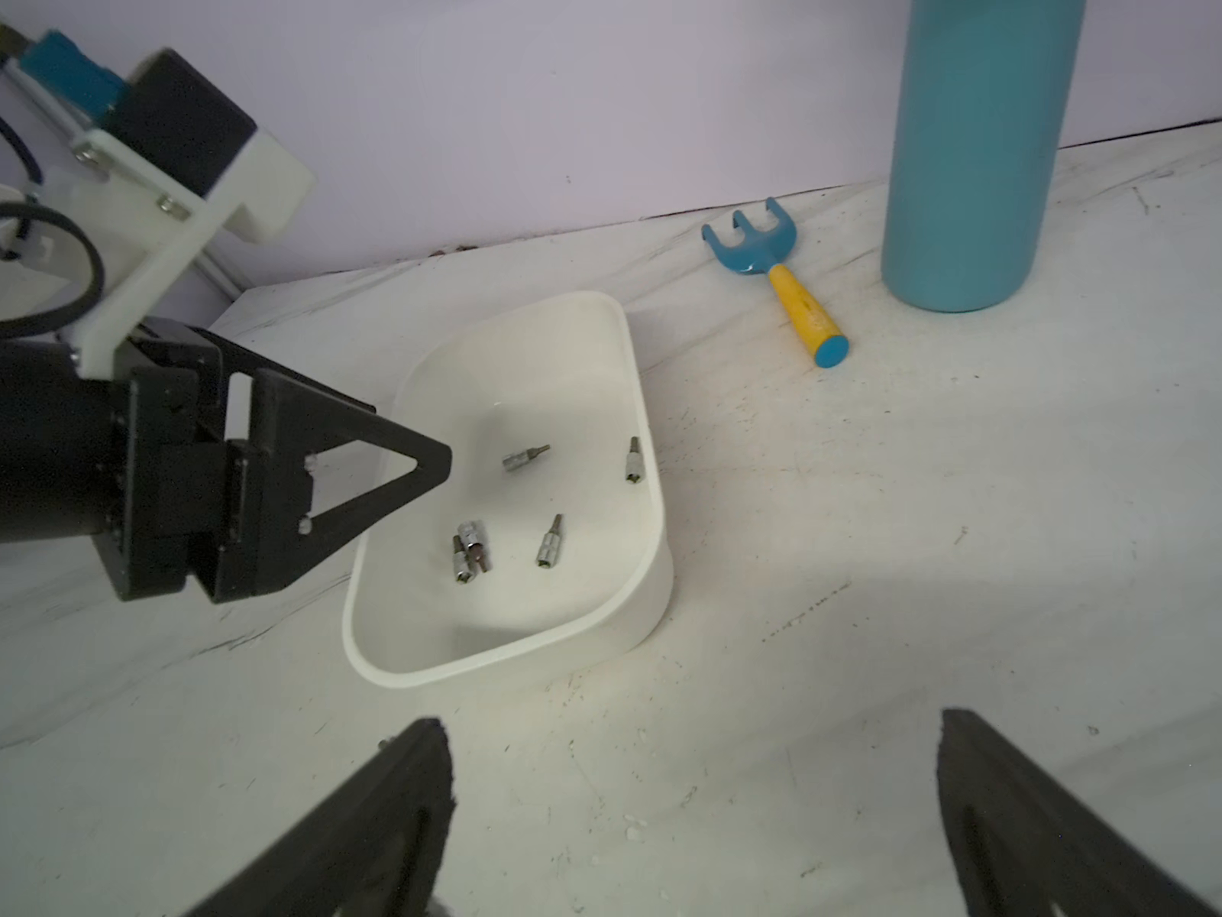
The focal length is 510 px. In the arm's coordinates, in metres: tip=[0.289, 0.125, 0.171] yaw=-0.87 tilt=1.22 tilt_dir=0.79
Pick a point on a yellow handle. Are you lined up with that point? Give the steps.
Yellow handle: pixel (821, 335)
Spot straight below the gripper: (784, 857)
Offset right in the image ≈ 0.060 m
Offset up in the image ≈ 0.262 m
Image right, in the arm's axes = (cos(yaw), sin(yaw)) = (cos(-0.87), sin(-0.87)) = (0.645, -0.764)
Image up, in the arm's axes = (-sin(yaw), cos(yaw)) = (0.764, 0.645)
Move = offset right · image right + offset up · image up = 0.060 · (0.645, -0.764) + 0.262 · (0.764, 0.645) = (0.239, 0.123) m
Target = tip + move = (0.289, 0.125) + (0.239, 0.123) = (0.528, 0.248) m
Length of the move = √(0.239² + 0.123²) = 0.269 m
Lined up (within 0.02 m)? 0.269 ≥ 0.02, so no
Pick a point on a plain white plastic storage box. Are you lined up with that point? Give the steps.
Plain white plastic storage box: pixel (531, 380)
Spot straight below the gripper: (784, 857)
Offset right in the image ≈ -0.164 m
Offset up in the image ≈ 0.286 m
Image right, in the arm's axes = (cos(yaw), sin(yaw)) = (cos(-0.87), sin(-0.87)) = (0.645, -0.764)
Image up, in the arm's axes = (-sin(yaw), cos(yaw)) = (0.764, 0.645)
Move = offset right · image right + offset up · image up = -0.164 · (0.645, -0.764) + 0.286 · (0.764, 0.645) = (0.113, 0.310) m
Target = tip + move = (0.289, 0.125) + (0.113, 0.310) = (0.402, 0.435) m
Length of the move = √(0.113² + 0.310²) = 0.330 m
Lined up (within 0.02 m)? 0.330 ≥ 0.02, so no
